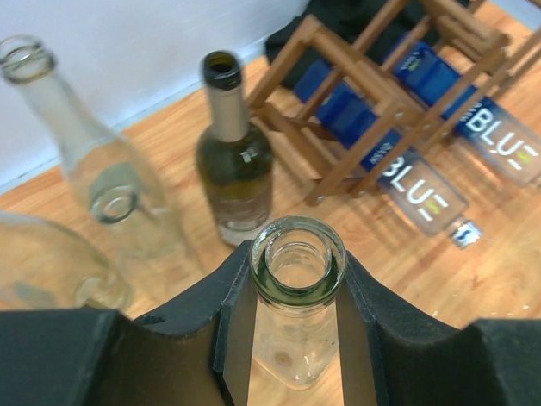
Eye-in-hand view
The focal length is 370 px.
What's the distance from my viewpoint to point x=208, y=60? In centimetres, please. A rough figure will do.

26 centimetres

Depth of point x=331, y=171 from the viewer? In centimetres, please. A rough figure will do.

34 centimetres

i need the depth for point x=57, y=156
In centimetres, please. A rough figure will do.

57 centimetres

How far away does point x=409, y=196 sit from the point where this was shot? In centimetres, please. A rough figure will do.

44 centimetres

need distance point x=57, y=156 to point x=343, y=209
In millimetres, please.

427 millimetres

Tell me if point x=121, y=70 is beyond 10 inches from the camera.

yes

